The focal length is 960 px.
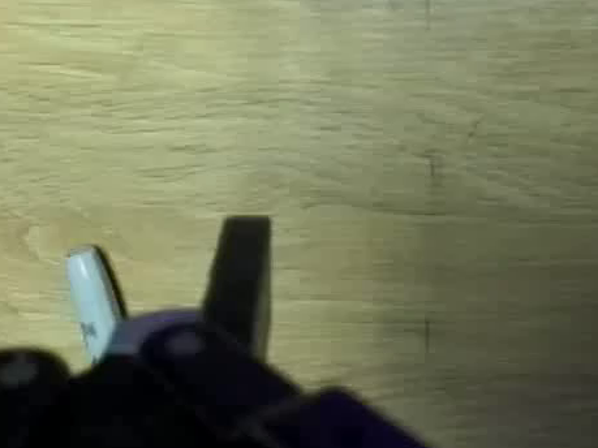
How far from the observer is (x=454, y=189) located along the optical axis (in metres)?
0.323

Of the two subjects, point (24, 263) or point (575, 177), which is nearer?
point (575, 177)

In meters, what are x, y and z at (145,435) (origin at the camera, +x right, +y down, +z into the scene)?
(-0.018, 0.025, 0.115)

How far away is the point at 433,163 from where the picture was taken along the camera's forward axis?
0.322 m

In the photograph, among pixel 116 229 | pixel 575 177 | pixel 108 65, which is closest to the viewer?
pixel 575 177

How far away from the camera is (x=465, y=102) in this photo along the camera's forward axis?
312 millimetres

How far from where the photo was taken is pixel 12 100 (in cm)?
34.7

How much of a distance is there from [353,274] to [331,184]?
0.113 ft

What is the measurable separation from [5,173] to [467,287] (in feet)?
0.571

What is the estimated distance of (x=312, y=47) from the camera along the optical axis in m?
0.316

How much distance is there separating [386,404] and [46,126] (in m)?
0.161

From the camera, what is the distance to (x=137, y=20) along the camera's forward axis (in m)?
0.326

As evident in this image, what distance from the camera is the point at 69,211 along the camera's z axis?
0.358m

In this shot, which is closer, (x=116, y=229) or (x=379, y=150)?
(x=379, y=150)

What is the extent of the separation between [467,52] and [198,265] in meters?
0.125

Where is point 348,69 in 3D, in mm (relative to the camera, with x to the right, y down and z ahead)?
(17, -52, 316)

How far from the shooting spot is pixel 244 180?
338mm

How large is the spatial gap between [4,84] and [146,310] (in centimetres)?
9.9

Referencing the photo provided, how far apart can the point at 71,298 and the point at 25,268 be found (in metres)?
0.021

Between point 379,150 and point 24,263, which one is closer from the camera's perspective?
point 379,150

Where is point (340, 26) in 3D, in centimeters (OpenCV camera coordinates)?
(1.4, -6.5, 31.1)

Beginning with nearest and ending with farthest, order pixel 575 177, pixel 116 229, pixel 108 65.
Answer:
1. pixel 575 177
2. pixel 108 65
3. pixel 116 229

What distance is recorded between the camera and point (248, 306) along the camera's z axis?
0.129 m
